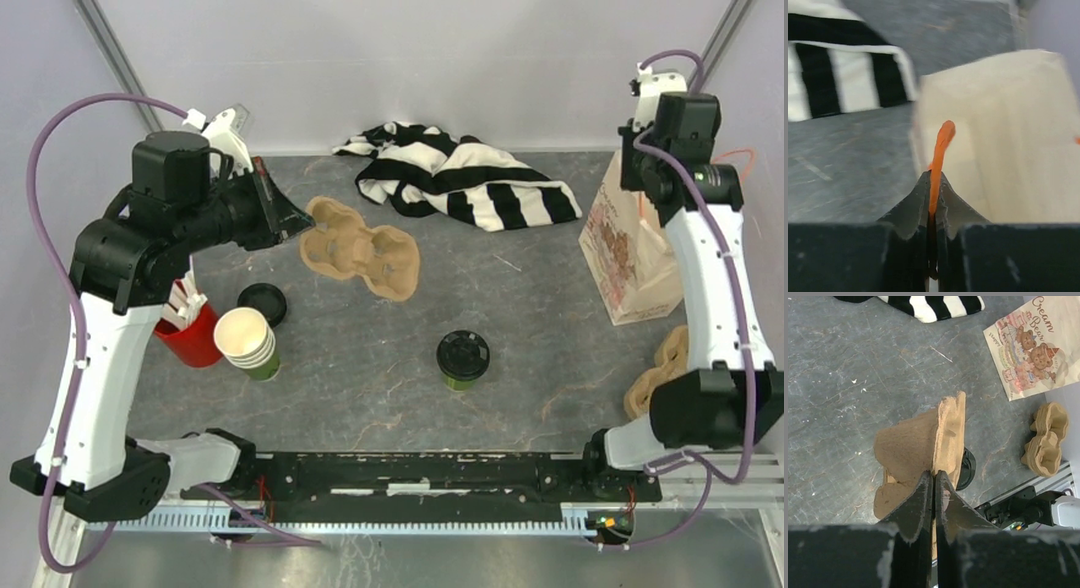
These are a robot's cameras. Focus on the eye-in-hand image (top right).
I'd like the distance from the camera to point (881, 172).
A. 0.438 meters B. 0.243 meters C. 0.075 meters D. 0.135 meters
A
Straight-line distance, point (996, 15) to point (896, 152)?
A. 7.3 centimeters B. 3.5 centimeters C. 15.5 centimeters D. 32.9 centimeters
D
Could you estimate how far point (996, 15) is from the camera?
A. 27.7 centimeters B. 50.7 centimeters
B
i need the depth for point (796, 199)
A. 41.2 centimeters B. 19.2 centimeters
A
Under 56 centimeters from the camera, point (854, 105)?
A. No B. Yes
B
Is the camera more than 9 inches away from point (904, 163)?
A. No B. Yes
B
